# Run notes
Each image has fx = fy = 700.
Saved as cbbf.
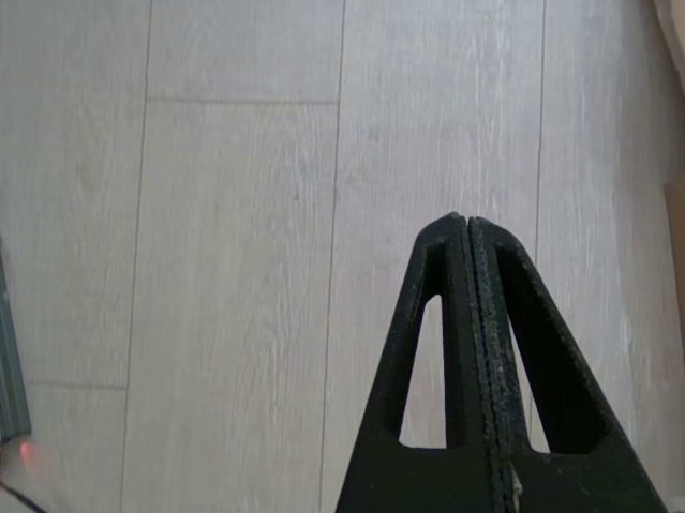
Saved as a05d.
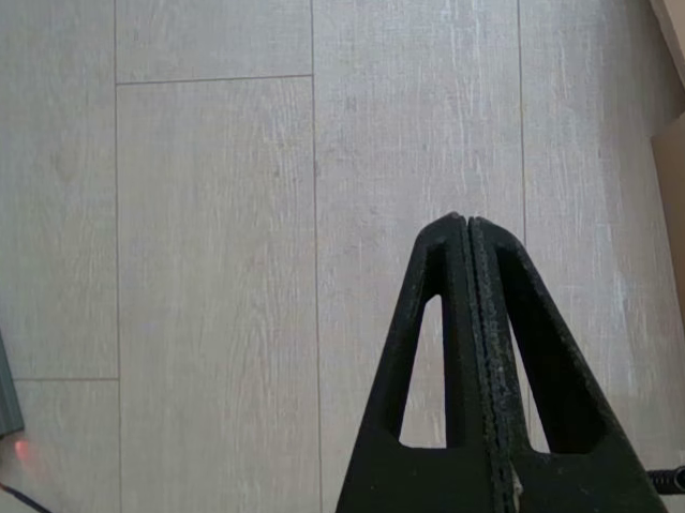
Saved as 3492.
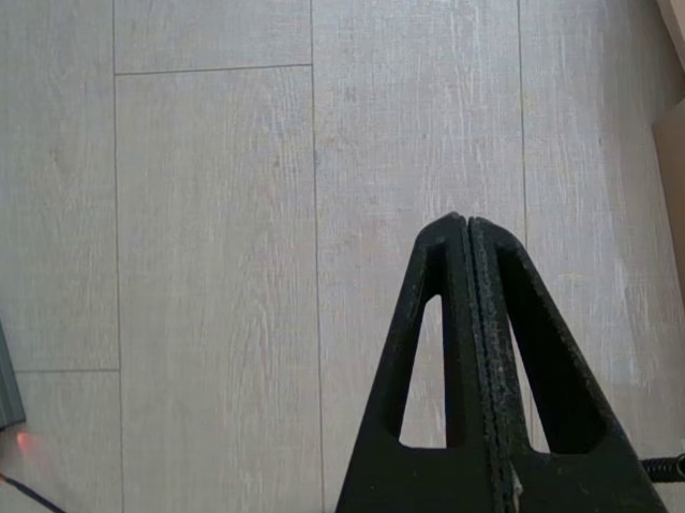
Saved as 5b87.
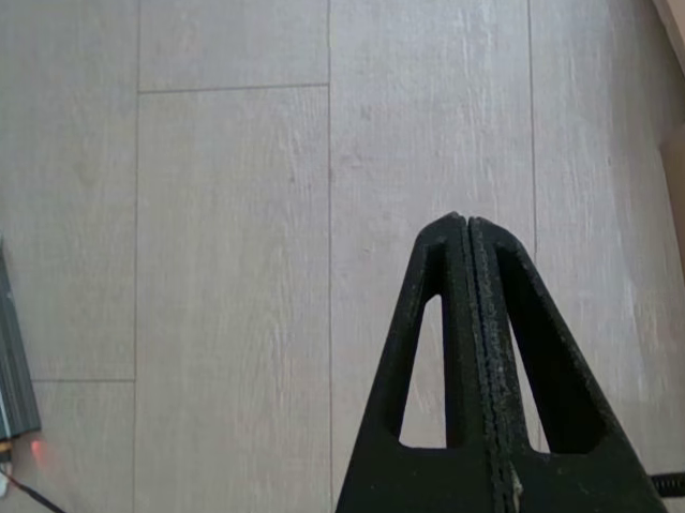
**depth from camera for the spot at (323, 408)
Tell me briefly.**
27.5in from the camera.

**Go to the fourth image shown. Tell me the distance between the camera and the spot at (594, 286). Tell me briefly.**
Close to 26.1in.

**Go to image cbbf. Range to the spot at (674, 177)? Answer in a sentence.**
The spot at (674, 177) sits about 26.2in away.

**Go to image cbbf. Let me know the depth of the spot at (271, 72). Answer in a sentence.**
It's 28.8in away.

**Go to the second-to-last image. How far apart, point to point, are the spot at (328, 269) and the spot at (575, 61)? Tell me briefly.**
Looks like 12.5in.

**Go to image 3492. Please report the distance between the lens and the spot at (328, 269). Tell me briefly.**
27.3in.

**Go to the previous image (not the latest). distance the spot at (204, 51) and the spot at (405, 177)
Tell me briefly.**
Best guess: 9.5in.

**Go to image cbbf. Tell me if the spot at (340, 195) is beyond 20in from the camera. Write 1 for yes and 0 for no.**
1

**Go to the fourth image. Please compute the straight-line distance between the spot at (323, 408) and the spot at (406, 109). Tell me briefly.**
Straight line: 12.3in.

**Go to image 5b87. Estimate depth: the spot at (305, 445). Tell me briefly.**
Looks like 27.5in.

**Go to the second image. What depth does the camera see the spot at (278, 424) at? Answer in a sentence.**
That's 27.4in.

